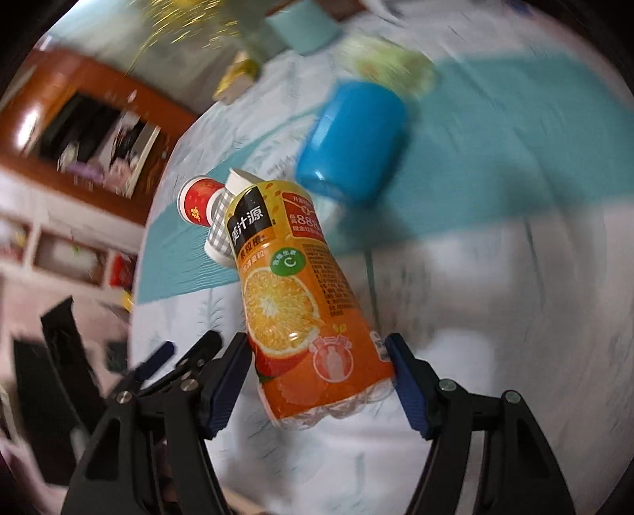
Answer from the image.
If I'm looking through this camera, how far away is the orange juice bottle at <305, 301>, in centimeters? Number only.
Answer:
10.2
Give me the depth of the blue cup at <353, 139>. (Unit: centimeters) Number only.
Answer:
17.1
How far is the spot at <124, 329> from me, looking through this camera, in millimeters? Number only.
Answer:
1196
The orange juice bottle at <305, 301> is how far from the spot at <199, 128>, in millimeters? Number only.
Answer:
699
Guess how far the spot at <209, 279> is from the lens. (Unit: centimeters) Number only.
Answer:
29.5
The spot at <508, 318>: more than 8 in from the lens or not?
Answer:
nope
